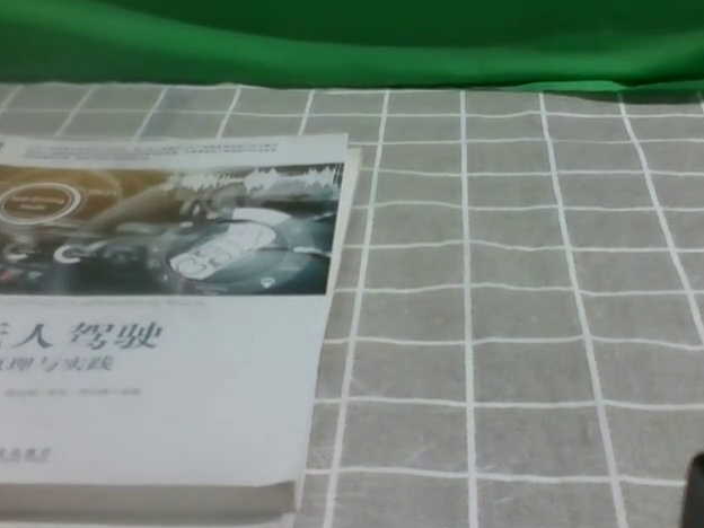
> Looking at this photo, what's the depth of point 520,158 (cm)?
about 55.3 centimetres
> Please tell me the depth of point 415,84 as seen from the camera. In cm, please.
about 63.7 centimetres
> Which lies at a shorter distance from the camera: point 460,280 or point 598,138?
point 460,280
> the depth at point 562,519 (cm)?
about 33.7 centimetres
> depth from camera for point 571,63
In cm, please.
about 62.9 centimetres
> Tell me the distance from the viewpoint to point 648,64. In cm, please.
about 62.5 centimetres
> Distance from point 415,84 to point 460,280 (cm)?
about 21.8 centimetres
